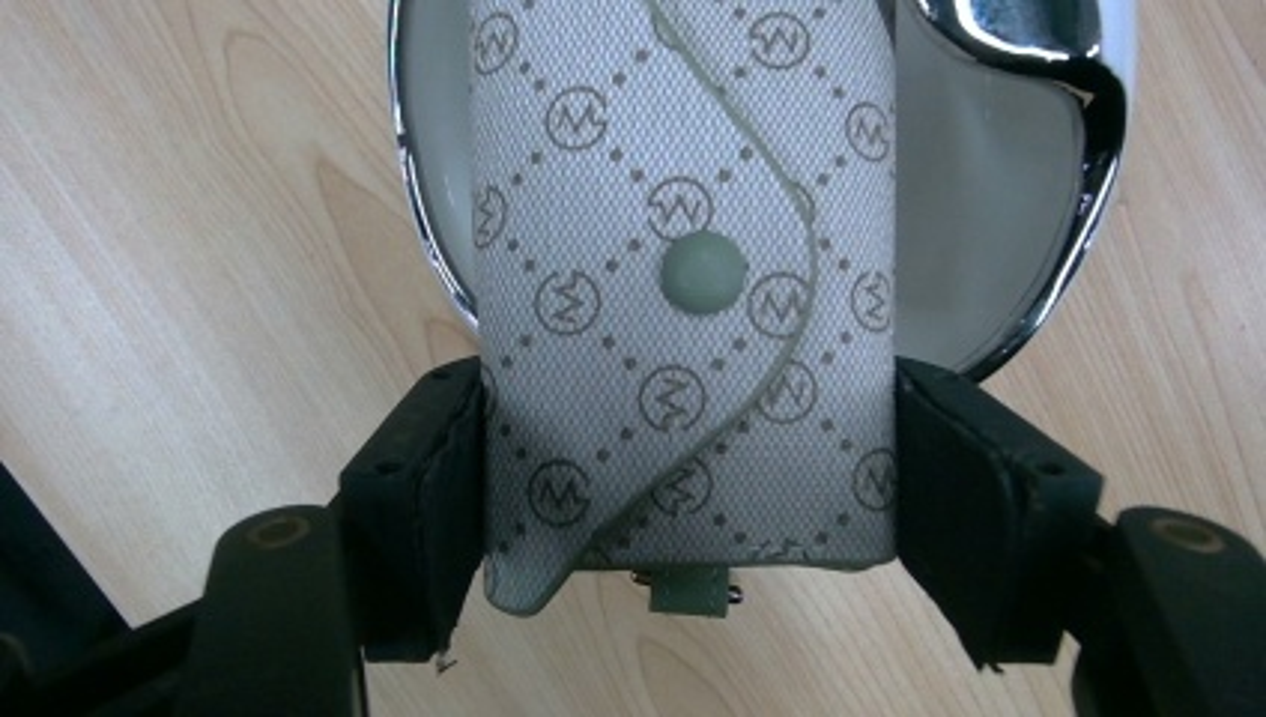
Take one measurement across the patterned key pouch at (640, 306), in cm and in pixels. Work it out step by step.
True size: about 5.0 cm
Edge pixels: (482, 306), (891, 306)
Apparent size = 891 - 482 = 409 px
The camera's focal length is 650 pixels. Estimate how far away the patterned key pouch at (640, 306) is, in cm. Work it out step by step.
Depth = focal length * true size / apparent size = 650 * 5.0 / 409 = 7.9 cm
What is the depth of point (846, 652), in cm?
22.5
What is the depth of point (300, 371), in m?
0.198
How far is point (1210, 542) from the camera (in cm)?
6.2
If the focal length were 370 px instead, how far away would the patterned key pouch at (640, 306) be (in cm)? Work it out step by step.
Depth = focal length * true size / apparent size = 370 * 5.0 / 409 = 4.5 cm
